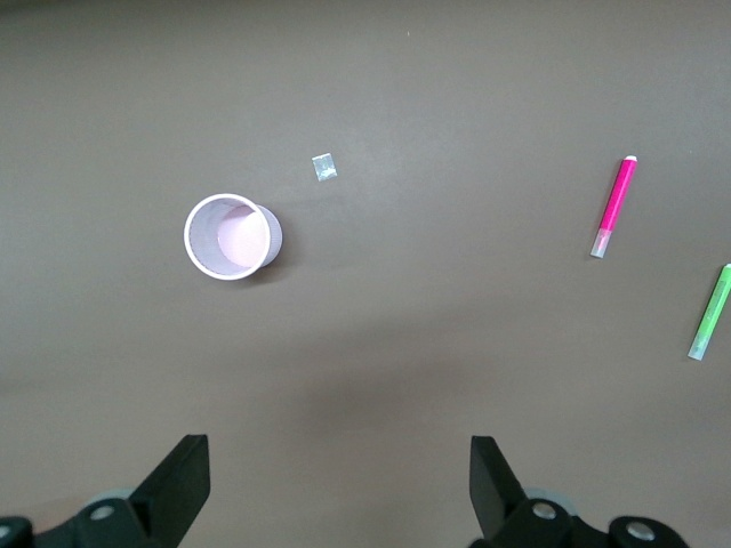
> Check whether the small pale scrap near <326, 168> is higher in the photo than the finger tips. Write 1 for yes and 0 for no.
1
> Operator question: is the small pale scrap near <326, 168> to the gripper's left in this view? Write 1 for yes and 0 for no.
1
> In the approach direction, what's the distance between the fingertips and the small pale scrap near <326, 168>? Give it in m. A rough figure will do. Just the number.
0.40
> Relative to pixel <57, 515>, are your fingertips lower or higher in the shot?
higher
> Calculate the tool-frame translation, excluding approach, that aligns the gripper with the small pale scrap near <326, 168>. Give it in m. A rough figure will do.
0.04 to the left, then 0.16 up
